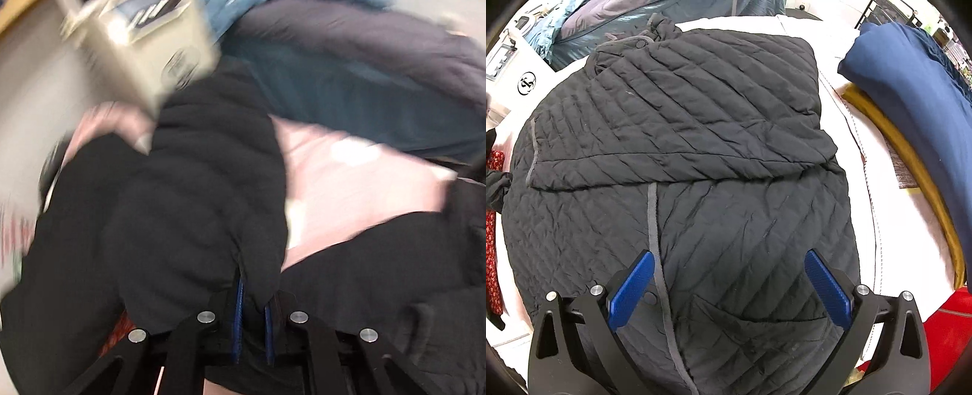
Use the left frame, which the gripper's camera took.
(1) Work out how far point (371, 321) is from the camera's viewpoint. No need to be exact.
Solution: around 20 centimetres
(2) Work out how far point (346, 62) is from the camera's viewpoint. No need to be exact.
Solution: around 67 centimetres
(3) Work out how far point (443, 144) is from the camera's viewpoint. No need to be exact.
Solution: around 57 centimetres
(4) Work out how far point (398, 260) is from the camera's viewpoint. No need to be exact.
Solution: around 23 centimetres
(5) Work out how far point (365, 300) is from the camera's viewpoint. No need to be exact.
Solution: around 22 centimetres
